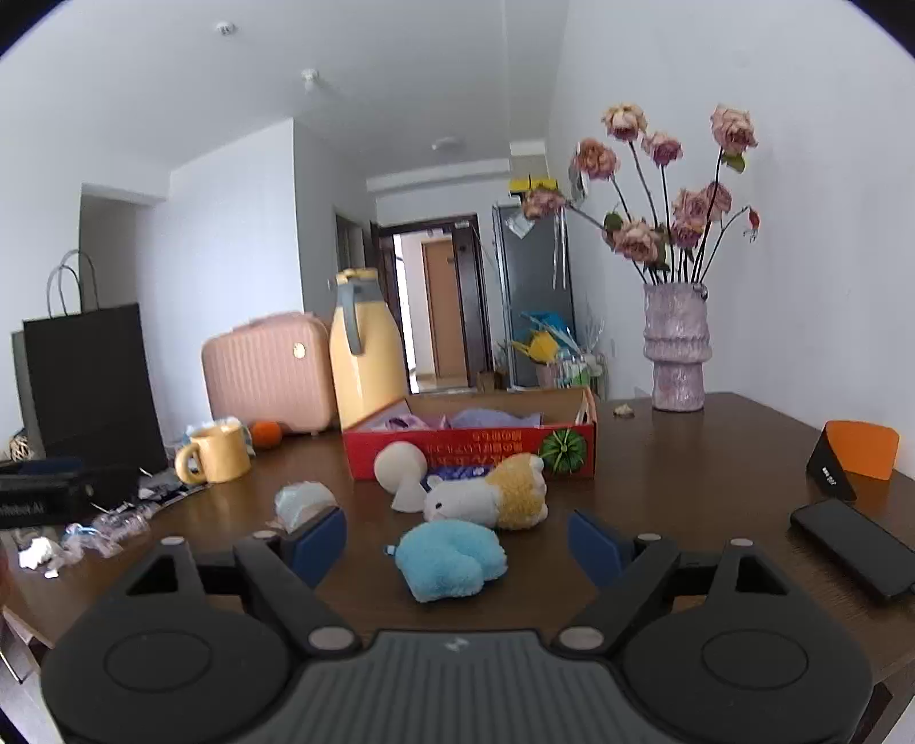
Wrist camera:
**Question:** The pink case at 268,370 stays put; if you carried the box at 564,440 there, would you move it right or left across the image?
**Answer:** left

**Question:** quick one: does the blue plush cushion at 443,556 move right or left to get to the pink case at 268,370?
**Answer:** left

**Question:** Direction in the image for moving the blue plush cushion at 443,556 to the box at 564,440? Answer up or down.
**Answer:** up

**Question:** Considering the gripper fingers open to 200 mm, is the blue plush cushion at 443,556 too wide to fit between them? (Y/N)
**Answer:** N

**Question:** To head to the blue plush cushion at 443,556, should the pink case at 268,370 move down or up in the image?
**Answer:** down

